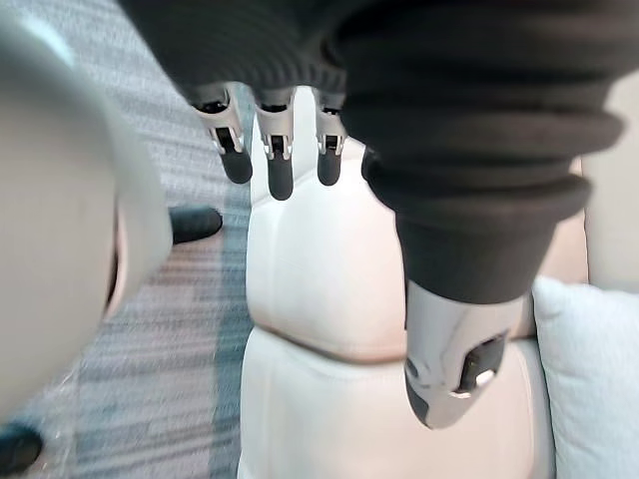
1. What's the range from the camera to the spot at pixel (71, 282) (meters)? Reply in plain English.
Estimated at 0.114 m.
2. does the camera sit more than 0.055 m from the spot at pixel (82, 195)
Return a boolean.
true
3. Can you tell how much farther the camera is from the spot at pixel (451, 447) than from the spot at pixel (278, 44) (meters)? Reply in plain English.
The spot at pixel (451, 447) is farther by 0.232 m.
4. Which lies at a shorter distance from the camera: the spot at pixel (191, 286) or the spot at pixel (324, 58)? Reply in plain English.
The spot at pixel (324, 58) is nearer the lens.
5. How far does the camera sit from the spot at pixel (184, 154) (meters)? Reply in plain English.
Maybe 0.571 m.
